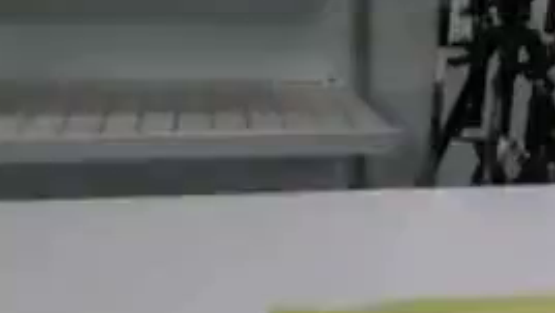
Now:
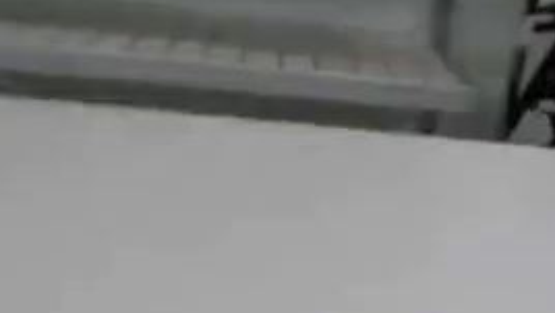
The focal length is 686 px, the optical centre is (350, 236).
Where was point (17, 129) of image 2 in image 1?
out of view
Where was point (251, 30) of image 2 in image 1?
[179, 94]
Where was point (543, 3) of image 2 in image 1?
[453, 38]
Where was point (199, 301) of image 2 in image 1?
out of view
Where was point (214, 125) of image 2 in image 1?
[162, 204]
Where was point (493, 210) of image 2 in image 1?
[429, 254]
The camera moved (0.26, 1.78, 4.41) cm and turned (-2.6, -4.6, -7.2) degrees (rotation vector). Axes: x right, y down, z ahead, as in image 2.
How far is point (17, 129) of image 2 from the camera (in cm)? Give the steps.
Match in image 1: out of view, so can't triangulate
Estimated depth ≈ 50.1 cm
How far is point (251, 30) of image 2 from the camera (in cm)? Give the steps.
Match in image 1: (179, 94)
Lens distortion: small
Without the rotation = (179, 94) rotated by (2.6, 4.6, 7.2) degrees = (256, 47)
Parallax in y = 47 − 30 = 17 px
Pixels from centre = 47 − 236 = -189 px
Depth = (focal length × move down − pixels from centre × move ahead) / parallax = (686 × 1.78 − (-189) × 4.41) / 17 = (1221.08 − (-833.49)) / 17 = 2054.57 / 17 = 120.9 cm
